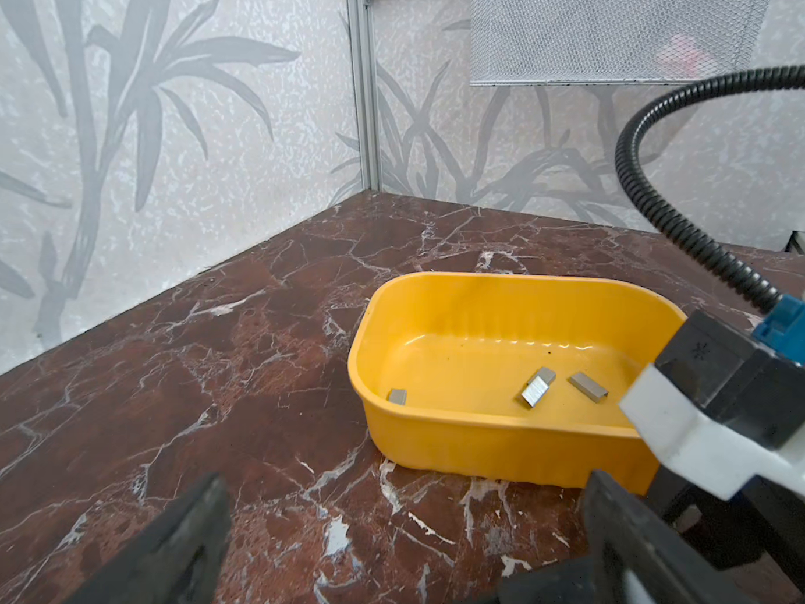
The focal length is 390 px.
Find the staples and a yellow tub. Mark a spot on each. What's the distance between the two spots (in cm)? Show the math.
Staples: at (536, 386), depth: about 31.5 cm
Yellow tub: at (513, 279), depth: about 34.9 cm
Difference in the image plane: about 8.0 cm
Depth difference = 34.9 - 31.5 = 3.4 cm
Straight-line distance = sqrt(difference in the image plane^2 + depth difference^2) = sqrt(8.0^2 + 3.4^2) = 8.7 cm
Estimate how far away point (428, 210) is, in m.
0.706
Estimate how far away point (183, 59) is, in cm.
50.7
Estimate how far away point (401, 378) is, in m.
0.340
